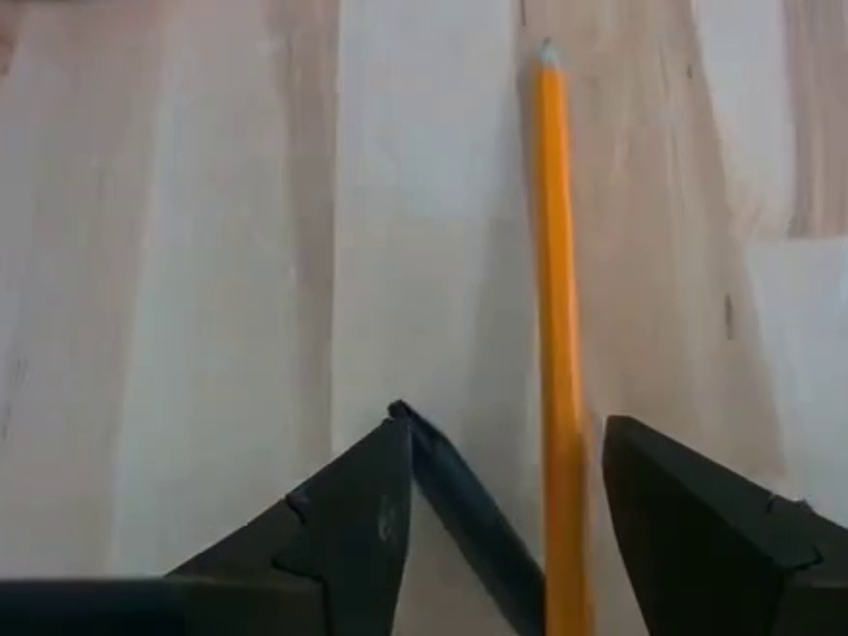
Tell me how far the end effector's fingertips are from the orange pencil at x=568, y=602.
2.6 cm.
